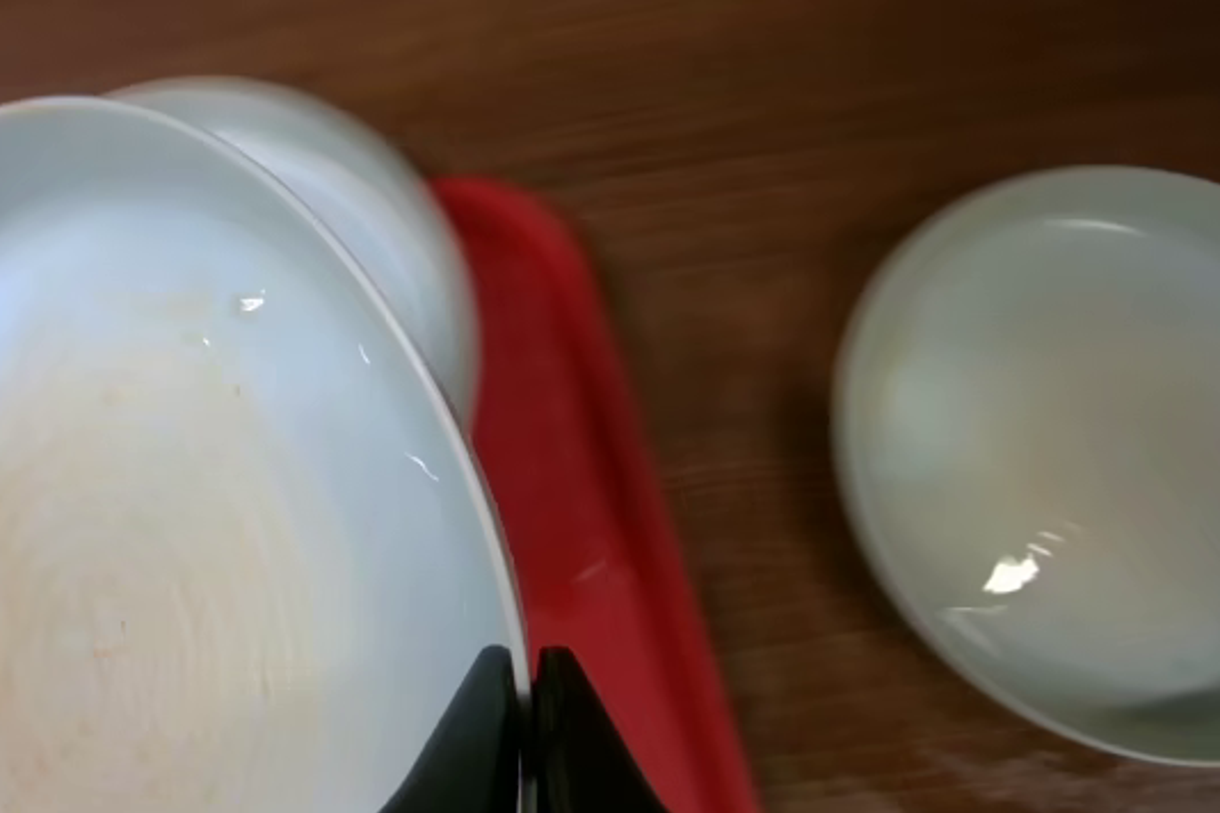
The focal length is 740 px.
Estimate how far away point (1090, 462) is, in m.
0.247
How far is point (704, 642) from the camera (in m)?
0.239
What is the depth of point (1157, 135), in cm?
27.9
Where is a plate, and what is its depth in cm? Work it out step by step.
Position in the image: (1052, 380)
Opposite edges: (1049, 174), (1049, 727)
Size in pixels = 727 - 174 = 553 px
Physical size ≈ 18.3 cm
Depth = focal length * physical size / size in pixels = 740 * 18.3 / 553 = 24.5 cm
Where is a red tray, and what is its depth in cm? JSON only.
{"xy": [556, 432], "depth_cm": 25.5}
